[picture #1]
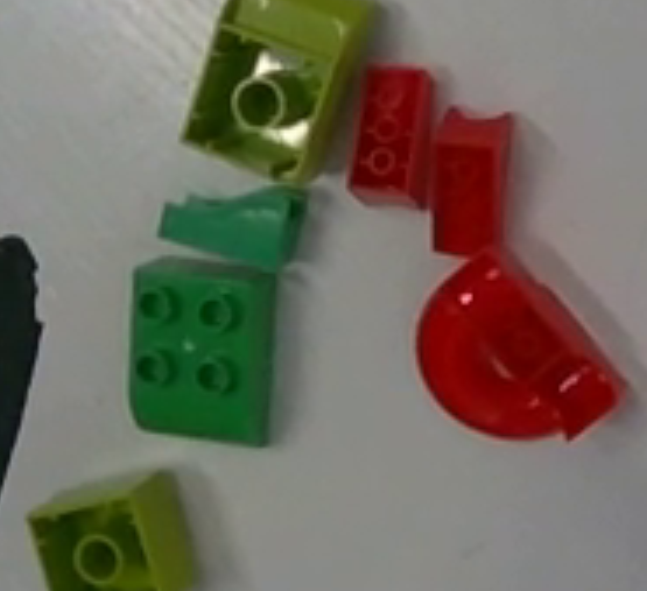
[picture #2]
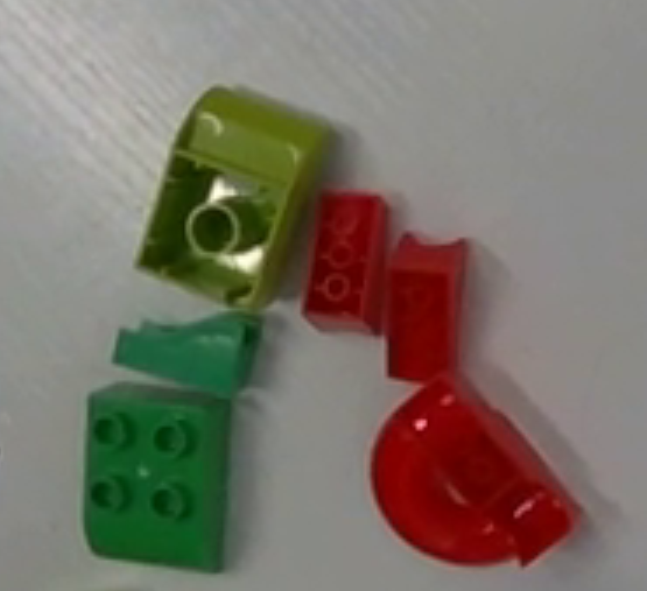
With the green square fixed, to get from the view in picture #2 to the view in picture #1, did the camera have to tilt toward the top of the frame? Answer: no
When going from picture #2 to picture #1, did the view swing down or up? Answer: down
